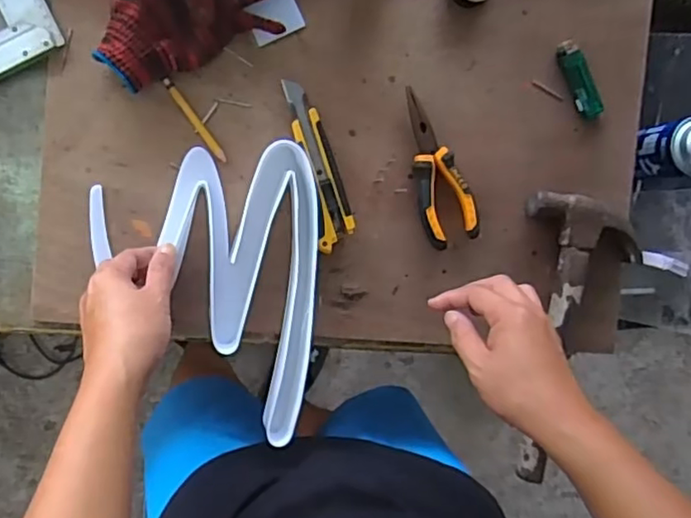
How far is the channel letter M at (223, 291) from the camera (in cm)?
57.9
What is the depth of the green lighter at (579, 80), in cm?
63.0
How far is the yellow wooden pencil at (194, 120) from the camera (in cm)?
58.2
